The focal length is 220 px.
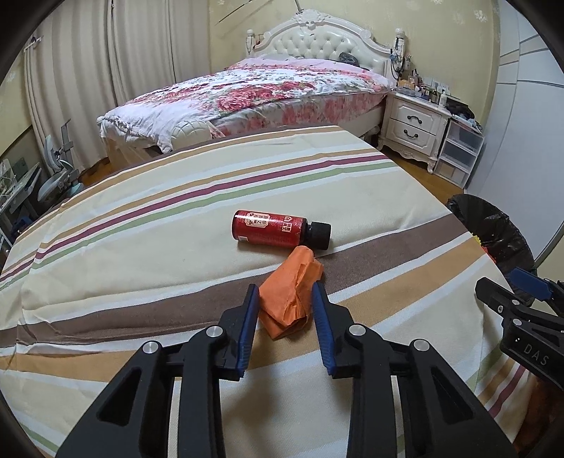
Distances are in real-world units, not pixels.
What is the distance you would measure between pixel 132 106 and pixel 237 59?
2.316 metres

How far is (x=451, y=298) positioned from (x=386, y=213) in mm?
99

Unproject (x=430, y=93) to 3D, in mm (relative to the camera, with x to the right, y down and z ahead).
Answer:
(1236, -1220, 1215)

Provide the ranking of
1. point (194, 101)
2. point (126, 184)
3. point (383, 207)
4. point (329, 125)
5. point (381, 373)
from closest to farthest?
point (381, 373)
point (383, 207)
point (126, 184)
point (329, 125)
point (194, 101)

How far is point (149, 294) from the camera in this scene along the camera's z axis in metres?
0.135

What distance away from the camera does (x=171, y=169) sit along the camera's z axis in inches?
10.16

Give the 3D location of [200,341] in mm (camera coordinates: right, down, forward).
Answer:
(-31, 39, 69)

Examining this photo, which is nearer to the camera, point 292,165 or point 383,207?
point 383,207

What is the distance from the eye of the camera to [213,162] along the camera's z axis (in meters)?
0.260

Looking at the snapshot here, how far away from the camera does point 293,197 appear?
20.5 cm

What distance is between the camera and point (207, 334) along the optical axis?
74 millimetres

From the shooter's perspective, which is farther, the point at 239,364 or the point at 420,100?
the point at 420,100

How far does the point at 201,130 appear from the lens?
38.5 centimetres

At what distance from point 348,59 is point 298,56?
22.14 inches

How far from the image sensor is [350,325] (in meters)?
0.083

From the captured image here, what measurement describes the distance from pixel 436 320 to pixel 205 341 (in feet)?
0.477

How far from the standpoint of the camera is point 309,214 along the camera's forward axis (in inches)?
7.38

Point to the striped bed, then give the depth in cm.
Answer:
(141, 226), 18.4 cm
